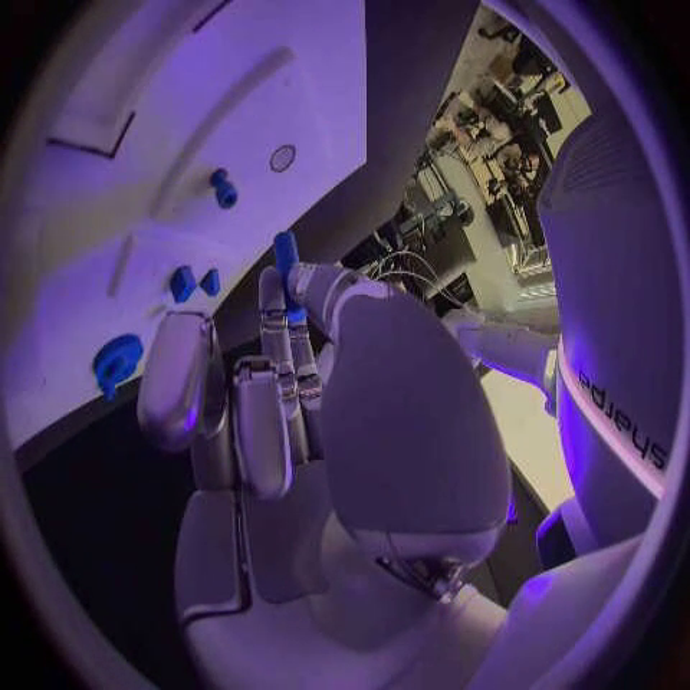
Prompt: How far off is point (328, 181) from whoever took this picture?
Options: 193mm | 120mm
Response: 193mm

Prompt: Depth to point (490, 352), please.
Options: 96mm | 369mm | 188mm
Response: 369mm

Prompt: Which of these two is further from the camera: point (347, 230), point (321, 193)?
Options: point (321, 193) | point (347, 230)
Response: point (347, 230)

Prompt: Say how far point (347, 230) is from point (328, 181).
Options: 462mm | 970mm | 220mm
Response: 220mm

